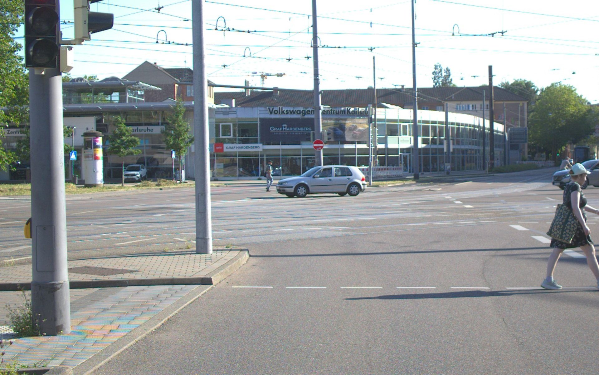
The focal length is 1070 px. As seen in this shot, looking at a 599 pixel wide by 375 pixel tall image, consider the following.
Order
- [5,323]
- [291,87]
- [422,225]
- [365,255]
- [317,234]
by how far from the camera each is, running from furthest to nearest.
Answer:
1. [291,87]
2. [422,225]
3. [317,234]
4. [365,255]
5. [5,323]

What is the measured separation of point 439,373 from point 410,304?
4.03m

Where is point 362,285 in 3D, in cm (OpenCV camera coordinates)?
(84, 130, 1375)

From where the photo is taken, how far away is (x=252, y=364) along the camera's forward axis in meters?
8.35

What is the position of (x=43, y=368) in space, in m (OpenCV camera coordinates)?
(-1.87, 1.35, 7.87)

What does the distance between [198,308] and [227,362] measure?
3087mm

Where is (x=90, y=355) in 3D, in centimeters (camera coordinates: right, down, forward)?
(-165, 135, 849)

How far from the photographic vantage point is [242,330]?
9.90 m

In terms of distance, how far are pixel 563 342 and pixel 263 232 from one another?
14327mm

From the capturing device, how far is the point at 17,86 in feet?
250

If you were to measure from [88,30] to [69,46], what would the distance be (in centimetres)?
21

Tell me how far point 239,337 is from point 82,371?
200 cm

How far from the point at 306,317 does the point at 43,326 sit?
2776 millimetres

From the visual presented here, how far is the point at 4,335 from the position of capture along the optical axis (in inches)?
380

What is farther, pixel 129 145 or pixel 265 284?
pixel 129 145

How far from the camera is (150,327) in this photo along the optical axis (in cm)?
991

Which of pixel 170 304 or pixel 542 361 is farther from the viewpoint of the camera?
pixel 170 304

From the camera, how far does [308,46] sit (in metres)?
34.6

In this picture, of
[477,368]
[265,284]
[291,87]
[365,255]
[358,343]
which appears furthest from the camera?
[291,87]

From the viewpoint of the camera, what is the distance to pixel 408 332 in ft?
32.5

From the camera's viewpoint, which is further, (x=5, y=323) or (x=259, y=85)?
(x=259, y=85)

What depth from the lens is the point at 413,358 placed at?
8.58 m

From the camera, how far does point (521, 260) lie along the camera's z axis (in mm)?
17638
